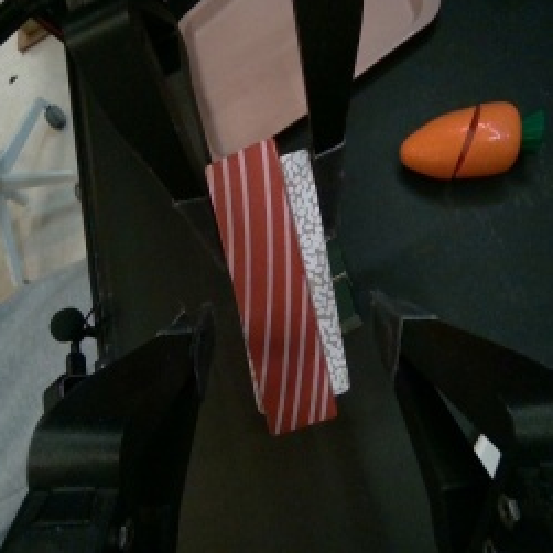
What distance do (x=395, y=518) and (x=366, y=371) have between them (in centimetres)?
7.2

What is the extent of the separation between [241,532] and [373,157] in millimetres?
236

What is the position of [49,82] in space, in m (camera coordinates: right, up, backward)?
(-1.035, 0.663, -1.561)

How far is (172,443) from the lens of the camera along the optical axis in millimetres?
110

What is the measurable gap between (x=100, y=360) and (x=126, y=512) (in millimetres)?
292

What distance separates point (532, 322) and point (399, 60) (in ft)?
0.576

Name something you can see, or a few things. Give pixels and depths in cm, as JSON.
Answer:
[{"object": "orange toy carrot", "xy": [463, 144], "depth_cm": 21.6}]

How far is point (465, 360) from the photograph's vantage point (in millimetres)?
90

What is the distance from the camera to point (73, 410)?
76 millimetres

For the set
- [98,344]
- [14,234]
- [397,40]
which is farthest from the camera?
[14,234]

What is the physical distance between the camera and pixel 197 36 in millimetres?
361

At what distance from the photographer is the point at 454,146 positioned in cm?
21.9

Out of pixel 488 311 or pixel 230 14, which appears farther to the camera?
pixel 230 14

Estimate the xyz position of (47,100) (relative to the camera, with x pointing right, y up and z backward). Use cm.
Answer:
(-102.8, 59.3, -153.6)

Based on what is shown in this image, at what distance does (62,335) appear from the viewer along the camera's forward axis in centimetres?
29.7

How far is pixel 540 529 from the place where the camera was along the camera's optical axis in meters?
0.065

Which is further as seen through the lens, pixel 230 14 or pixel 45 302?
pixel 45 302

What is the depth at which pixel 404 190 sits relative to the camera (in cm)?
25.7
